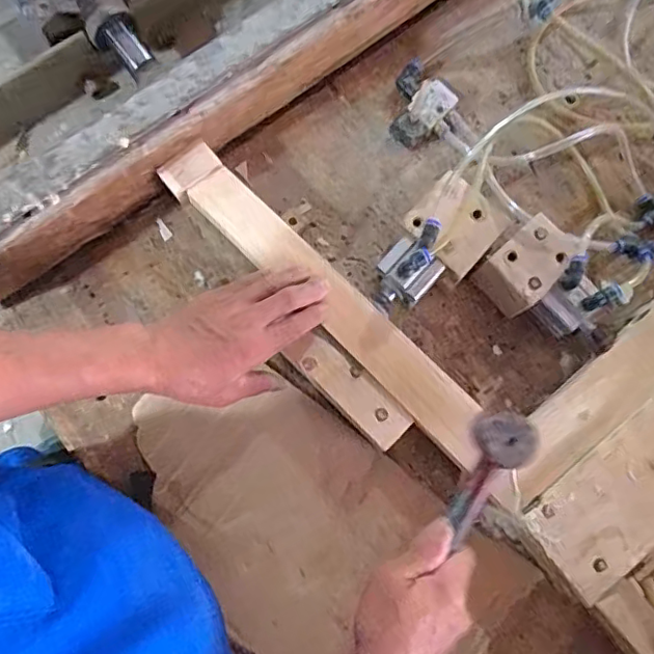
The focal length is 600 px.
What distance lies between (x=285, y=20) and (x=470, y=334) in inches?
14.43

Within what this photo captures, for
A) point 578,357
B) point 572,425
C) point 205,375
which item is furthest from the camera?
point 578,357

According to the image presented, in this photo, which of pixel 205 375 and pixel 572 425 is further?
pixel 572 425

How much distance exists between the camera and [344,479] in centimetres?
60.5

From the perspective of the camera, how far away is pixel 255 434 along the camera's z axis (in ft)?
1.969

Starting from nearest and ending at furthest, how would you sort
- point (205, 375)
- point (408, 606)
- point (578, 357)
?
point (408, 606)
point (205, 375)
point (578, 357)

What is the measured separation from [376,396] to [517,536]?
0.204 m

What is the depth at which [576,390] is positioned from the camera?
58.6 centimetres

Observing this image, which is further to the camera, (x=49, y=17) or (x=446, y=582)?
(x=49, y=17)

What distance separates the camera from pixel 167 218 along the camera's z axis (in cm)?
64.2

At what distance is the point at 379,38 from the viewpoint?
681 millimetres

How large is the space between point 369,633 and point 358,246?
1.234ft

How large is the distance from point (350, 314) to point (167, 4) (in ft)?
1.332

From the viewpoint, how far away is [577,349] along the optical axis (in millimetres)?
637

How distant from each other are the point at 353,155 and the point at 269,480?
363mm

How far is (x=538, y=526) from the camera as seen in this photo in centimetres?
54.7

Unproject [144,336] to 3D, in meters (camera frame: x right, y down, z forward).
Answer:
(-0.150, 0.008, 0.490)

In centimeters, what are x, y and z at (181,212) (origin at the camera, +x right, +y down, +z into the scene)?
(-15.7, -12.4, 64.4)

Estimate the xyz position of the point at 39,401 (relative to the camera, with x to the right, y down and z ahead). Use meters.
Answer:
(-0.213, 0.055, 0.443)

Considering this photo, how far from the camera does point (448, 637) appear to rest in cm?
45.6

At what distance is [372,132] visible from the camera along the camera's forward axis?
0.675 meters

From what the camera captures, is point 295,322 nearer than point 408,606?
No

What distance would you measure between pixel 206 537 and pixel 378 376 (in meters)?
0.230
